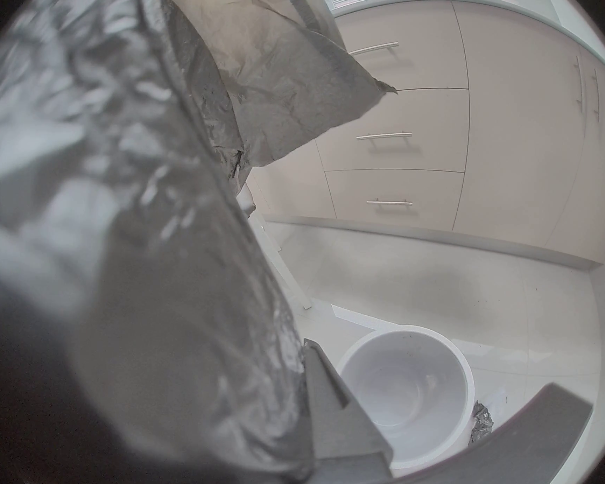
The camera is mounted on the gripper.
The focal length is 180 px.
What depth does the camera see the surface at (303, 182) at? About 71.9 centimetres
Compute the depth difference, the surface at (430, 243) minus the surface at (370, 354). About 34.5 centimetres
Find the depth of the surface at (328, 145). About 54.7 centimetres
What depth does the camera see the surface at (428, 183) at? About 46.6 centimetres
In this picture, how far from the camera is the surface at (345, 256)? About 76.1 centimetres
